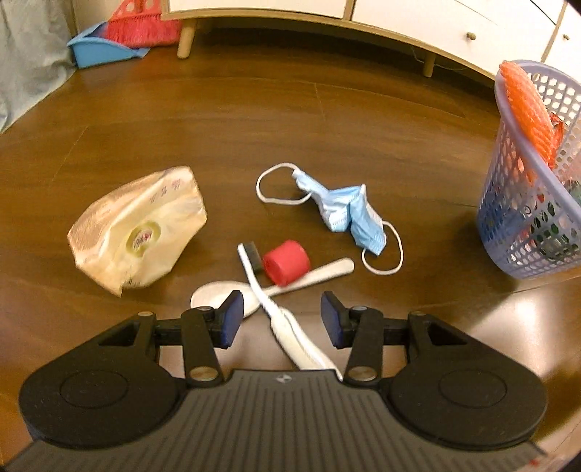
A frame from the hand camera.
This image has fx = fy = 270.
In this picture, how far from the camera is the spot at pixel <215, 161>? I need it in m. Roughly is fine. 0.33
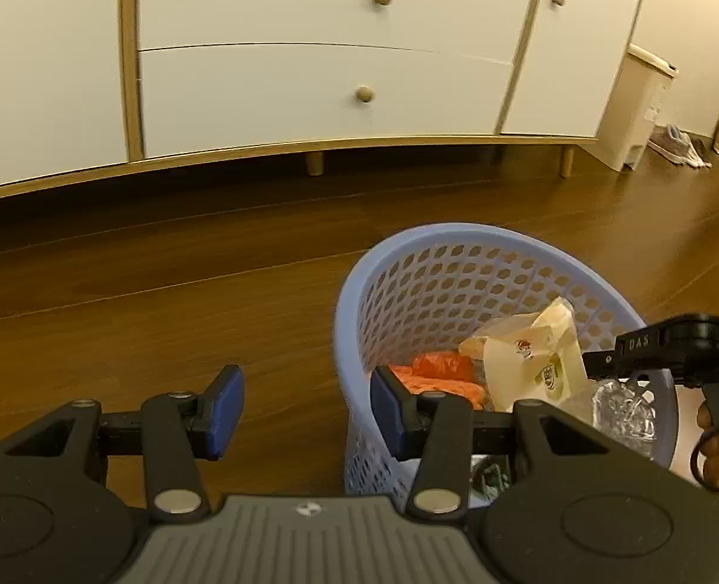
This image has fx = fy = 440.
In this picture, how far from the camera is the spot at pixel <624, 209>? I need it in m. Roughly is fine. 0.95
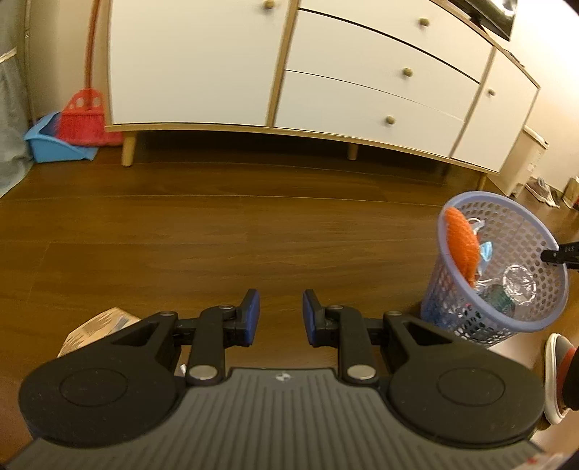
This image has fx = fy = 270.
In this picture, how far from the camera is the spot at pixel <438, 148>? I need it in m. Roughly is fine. 0.71
